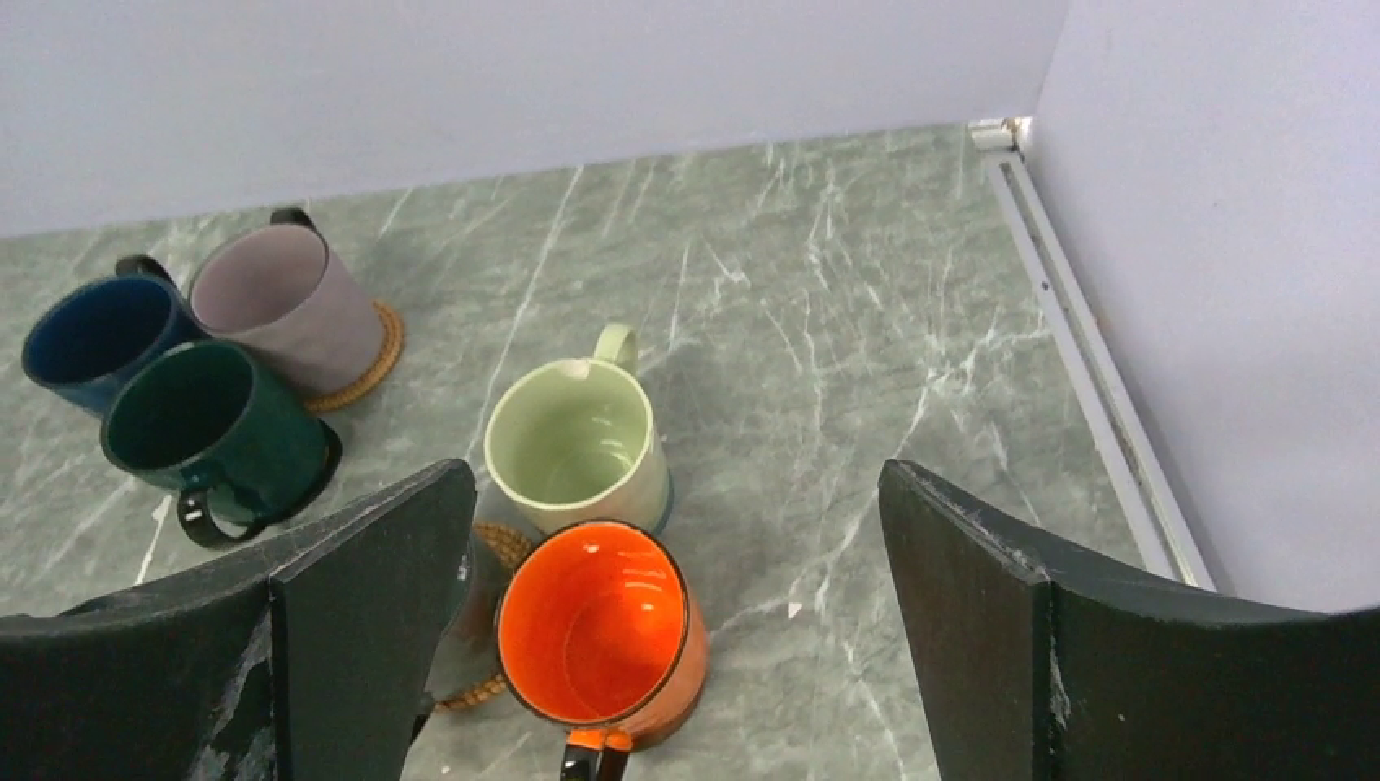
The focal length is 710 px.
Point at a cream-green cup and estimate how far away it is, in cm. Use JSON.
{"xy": [572, 443], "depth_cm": 42.3}
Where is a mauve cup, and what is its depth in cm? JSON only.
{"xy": [323, 357], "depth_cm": 45.8}
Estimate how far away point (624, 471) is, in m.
0.448
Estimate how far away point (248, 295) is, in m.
0.466
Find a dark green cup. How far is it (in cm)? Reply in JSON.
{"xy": [251, 454], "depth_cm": 40.6}
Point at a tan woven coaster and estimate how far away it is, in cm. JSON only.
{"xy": [327, 402], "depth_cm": 49.0}
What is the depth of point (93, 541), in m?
0.456
